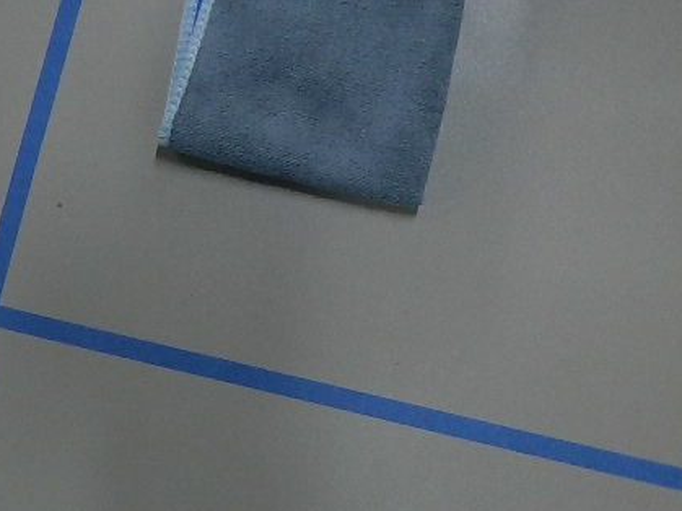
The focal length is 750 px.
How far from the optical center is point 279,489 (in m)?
0.35

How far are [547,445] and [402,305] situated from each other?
0.299 ft

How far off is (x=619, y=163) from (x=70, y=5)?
0.27m

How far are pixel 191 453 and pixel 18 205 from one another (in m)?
0.14

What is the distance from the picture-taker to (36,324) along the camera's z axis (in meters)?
0.34

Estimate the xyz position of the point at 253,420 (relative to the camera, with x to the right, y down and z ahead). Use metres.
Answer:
(-0.040, 0.076, 0.346)

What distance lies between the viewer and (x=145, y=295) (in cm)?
34.5

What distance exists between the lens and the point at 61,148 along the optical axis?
1.133 feet

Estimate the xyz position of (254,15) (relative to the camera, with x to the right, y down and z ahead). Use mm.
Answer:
(-40, -110, 341)

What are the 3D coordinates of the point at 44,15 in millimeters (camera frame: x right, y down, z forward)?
(-141, -114, 347)

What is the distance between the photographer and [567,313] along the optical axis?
0.35 metres

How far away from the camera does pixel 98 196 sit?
0.35m

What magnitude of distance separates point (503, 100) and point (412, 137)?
0.05 m

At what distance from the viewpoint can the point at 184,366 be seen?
0.34 metres

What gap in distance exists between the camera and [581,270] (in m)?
0.36

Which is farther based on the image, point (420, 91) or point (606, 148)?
point (606, 148)

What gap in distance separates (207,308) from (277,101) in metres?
0.10

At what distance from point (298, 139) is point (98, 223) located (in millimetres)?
102

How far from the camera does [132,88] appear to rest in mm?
348
